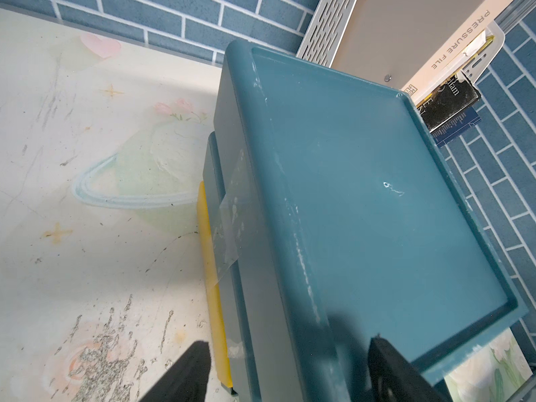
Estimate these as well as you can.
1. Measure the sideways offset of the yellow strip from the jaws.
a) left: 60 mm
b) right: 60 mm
a) left: 60 mm
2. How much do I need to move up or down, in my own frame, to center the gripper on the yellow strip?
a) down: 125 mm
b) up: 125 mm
a) down: 125 mm
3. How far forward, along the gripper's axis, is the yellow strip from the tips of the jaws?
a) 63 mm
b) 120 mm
a) 63 mm
